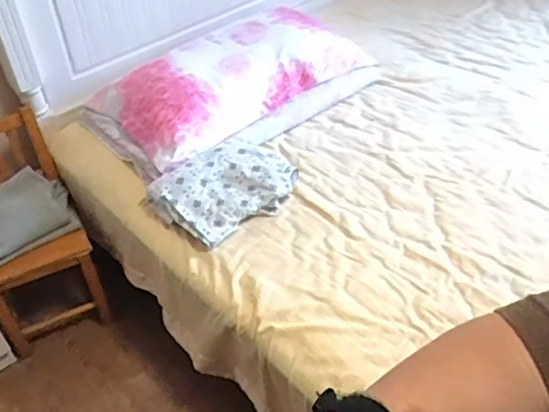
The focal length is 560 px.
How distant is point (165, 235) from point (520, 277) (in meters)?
0.735

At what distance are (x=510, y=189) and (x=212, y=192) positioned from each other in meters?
0.678

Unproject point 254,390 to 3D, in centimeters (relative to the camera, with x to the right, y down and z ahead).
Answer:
(-4.1, 38.7, 116.9)

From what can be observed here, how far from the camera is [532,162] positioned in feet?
4.534

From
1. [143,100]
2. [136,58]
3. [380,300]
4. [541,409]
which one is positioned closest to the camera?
[541,409]

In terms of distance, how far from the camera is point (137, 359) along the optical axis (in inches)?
59.57

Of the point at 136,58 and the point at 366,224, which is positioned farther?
the point at 136,58

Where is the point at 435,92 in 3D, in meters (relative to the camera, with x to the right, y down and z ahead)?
(0.453, -0.320, 1.650)

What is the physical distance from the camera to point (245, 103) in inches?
57.32

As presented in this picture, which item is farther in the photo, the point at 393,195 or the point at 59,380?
the point at 59,380

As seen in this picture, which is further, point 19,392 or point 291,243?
point 19,392

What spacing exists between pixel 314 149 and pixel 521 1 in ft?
3.992

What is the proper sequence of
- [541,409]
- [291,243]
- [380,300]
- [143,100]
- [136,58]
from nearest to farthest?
[541,409] < [380,300] < [291,243] < [143,100] < [136,58]

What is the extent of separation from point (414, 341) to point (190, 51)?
3.263ft

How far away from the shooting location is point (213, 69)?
1.467 m

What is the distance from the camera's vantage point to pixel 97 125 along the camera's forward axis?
1.520 m

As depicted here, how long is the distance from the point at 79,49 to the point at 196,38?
331 millimetres

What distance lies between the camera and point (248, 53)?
1.519 meters

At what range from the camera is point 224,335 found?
1115 millimetres

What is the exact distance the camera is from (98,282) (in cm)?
151.9

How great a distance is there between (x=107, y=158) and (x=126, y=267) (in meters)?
0.290

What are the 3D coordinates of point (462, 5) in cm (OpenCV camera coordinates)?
(66.3, -71.0, 208.2)

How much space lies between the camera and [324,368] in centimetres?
100.1
